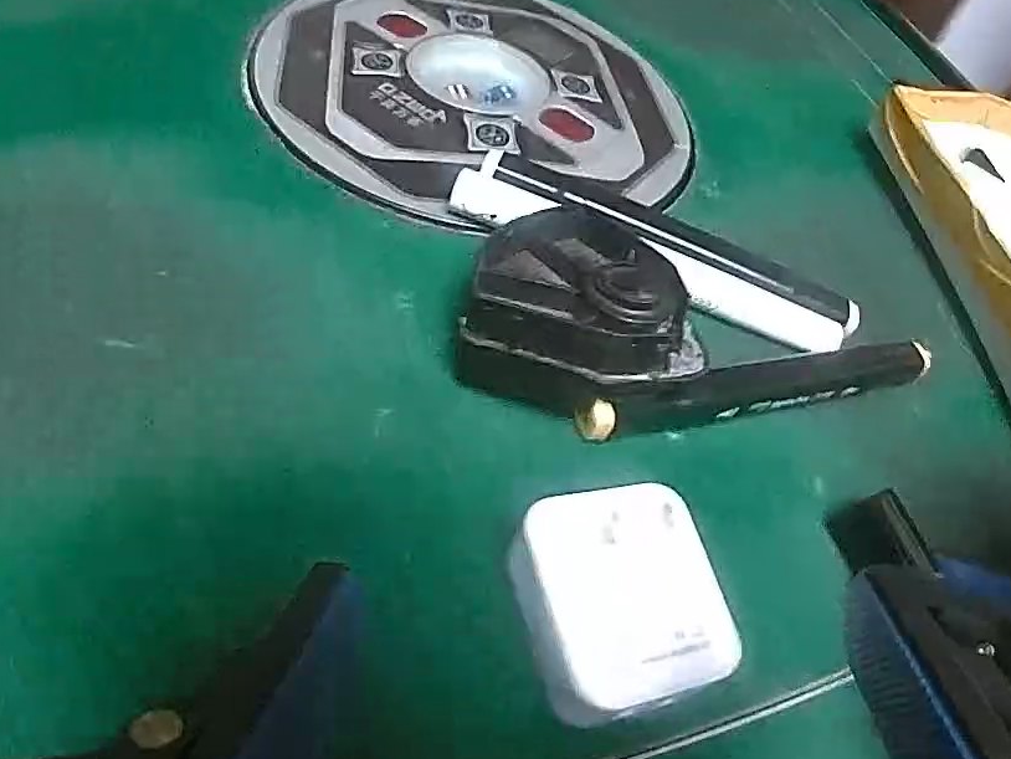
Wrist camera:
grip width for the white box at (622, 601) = 0.041 meters
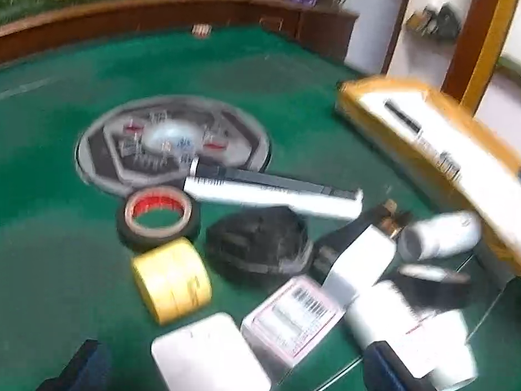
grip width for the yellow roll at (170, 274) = 0.035 meters
